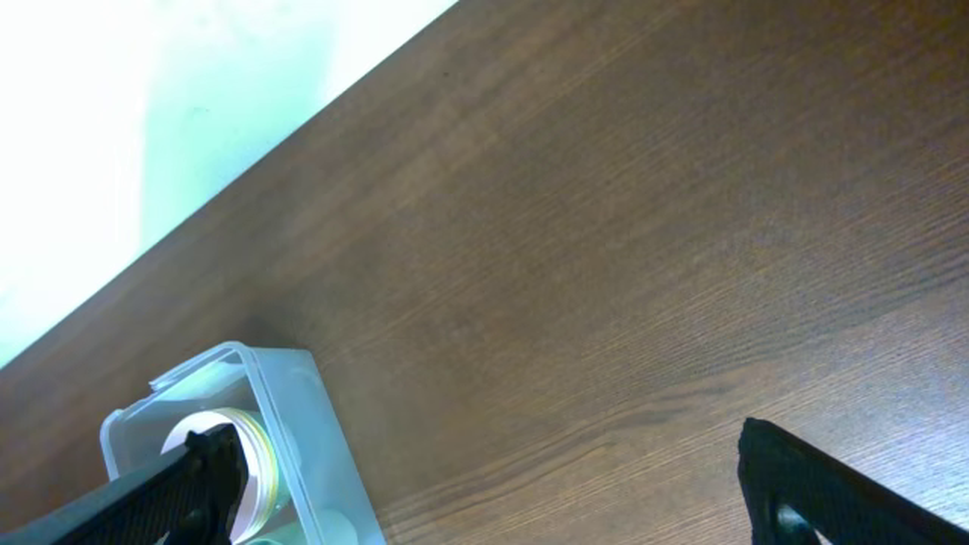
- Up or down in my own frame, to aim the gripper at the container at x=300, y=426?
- down
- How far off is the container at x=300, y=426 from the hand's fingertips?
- ~0.367 metres
